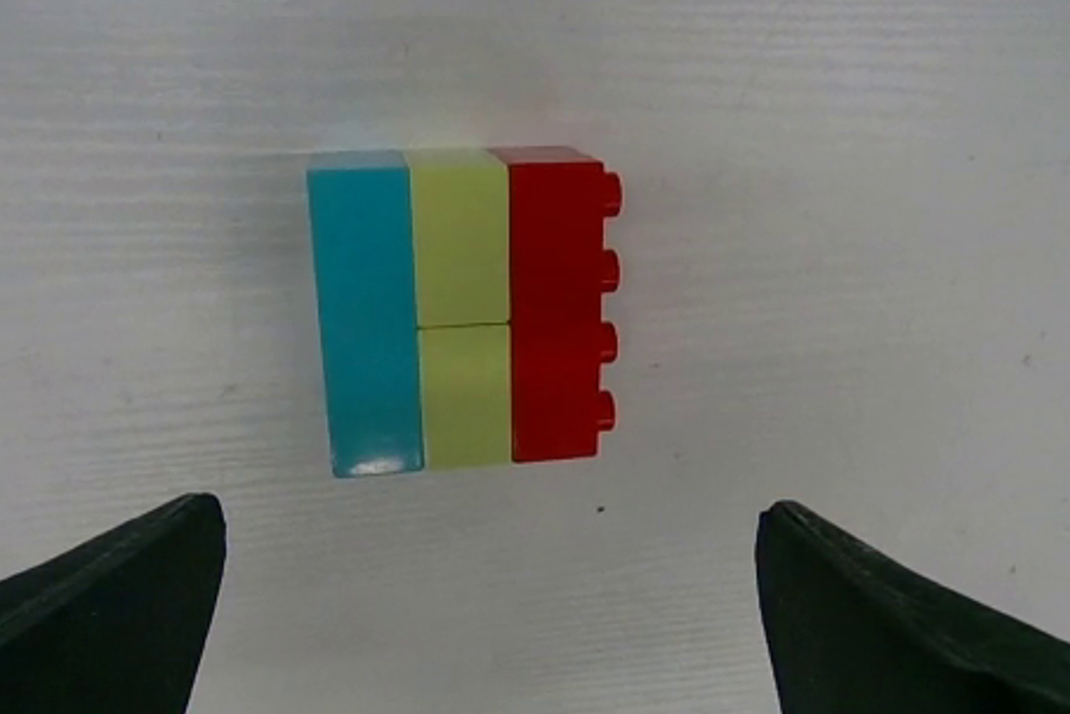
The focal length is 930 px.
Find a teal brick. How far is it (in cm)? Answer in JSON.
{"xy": [354, 187], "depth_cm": 17.2}
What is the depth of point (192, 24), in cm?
18.5
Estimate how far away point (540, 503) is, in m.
0.239
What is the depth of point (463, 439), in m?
0.195
